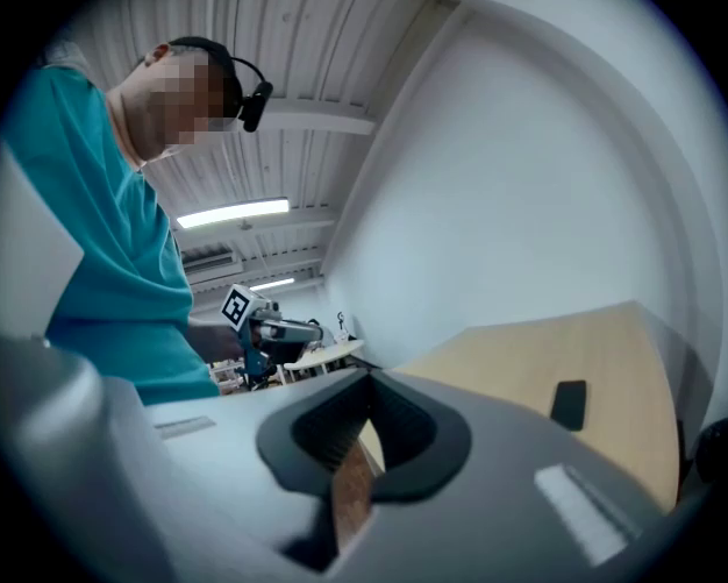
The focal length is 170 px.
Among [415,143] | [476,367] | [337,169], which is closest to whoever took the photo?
[476,367]

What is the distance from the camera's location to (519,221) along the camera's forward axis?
664mm

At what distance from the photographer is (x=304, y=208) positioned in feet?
8.298

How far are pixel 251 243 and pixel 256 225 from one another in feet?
3.546

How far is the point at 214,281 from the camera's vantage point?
344.9cm

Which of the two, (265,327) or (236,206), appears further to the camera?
(236,206)

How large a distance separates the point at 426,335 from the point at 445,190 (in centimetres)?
122.3

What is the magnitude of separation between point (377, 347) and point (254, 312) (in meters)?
2.587

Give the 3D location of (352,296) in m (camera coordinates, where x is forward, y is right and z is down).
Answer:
(3.111, -0.197, 0.083)

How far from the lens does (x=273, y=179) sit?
1827mm

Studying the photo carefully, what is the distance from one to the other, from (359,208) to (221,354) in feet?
7.162

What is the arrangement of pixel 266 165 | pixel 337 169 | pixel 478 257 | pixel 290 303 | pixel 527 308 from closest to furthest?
1. pixel 527 308
2. pixel 478 257
3. pixel 266 165
4. pixel 337 169
5. pixel 290 303

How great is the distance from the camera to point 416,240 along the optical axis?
1393 millimetres

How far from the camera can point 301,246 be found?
3928mm

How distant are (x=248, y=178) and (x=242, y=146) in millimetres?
456

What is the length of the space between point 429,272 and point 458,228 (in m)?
0.434

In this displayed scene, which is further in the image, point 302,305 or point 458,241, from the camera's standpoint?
point 302,305

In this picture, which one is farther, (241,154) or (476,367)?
(241,154)

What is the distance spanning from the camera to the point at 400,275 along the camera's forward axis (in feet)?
5.644

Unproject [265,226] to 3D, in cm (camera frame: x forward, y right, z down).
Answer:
(225.0, -140.8, -93.1)

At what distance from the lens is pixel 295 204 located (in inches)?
94.89

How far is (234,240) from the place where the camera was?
2.713 metres

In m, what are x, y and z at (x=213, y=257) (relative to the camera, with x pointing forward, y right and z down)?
(2.687, -2.822, -0.630)
